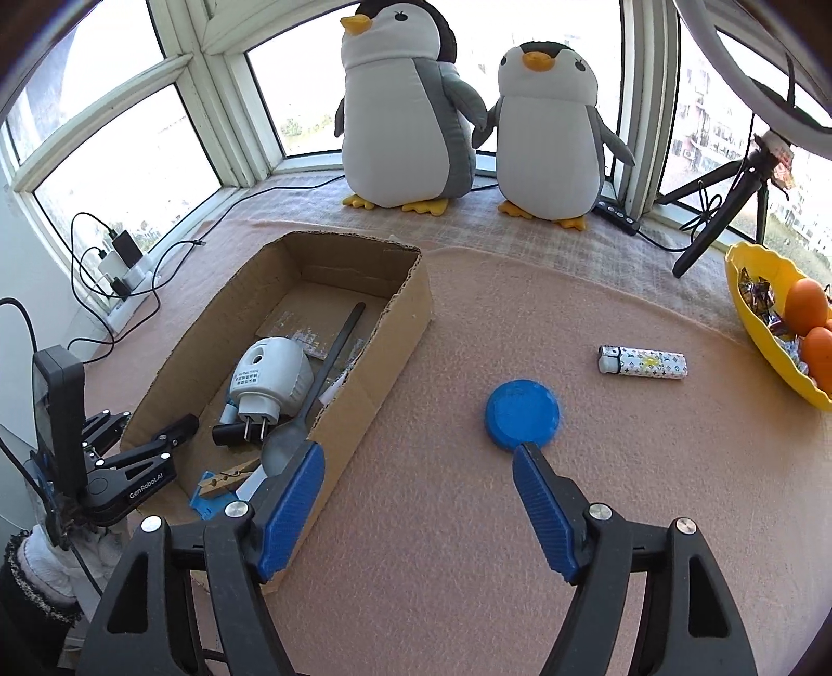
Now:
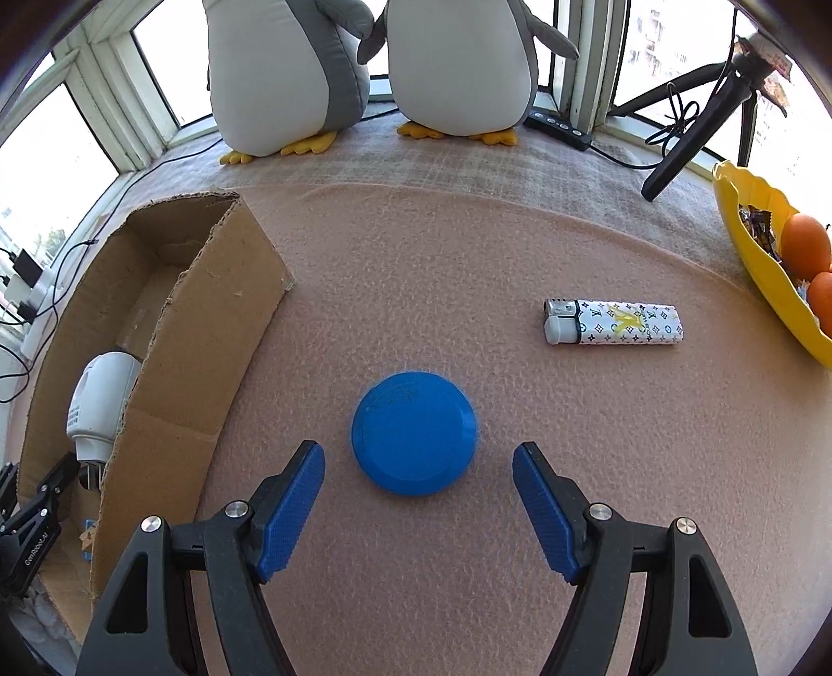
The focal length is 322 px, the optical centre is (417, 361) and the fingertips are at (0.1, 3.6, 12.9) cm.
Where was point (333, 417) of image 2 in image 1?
[467, 404]
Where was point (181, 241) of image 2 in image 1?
[332, 266]
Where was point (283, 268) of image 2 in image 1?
[432, 305]
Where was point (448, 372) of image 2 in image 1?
[542, 383]
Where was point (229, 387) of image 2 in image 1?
[393, 378]
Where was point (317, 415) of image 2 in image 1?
[457, 402]
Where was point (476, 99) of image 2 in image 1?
[559, 190]
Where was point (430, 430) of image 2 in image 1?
[534, 413]
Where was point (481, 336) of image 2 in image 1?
[560, 364]
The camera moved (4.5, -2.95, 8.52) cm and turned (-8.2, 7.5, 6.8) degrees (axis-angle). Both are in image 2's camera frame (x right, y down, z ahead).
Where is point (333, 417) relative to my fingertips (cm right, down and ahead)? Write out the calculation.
In image 1: (467, 404)
Lens distortion: small
Corrected for the turn = (467, 404) rotated by (8.2, -7.5, -6.8) degrees = (426, 354)
Disparity in x = 426 - 333 = 93 px
Pixels from centre = 426 - 417 = 9 px
Depth = (focal length * move right - pixels from centre * move ahead) / disparity = (322 * 4.5 - 9 * 8.52) / 93 = (1449 - 76.68) / 93 = 1372.32 / 93 = 14.8 cm
Right of the camera ≈ -4.0 cm
Down from the camera ≈ 2.6 cm
Offset = (right, down, depth) - fingertips = (-4.0, 2.6, 14.8) - (0.1, 3.6, 12.9) = (-4.1, -1.0, 1.9) cm
Between the fingers? no
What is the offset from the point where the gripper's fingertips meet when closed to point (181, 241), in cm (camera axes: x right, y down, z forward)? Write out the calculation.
In image 1: (332, 266)
Lens distortion: too large to triangulate
Estimated depth ≈ 17.1 cm
Right of the camera ≈ -16.8 cm
Down from the camera ≈ -8.6 cm
Offset = (right, down, depth) - fingertips = (-16.8, -8.6, 17.1) - (0.1, 3.6, 12.9) = (-16.9, -12.2, 4.2) cm
Between the fingers? no
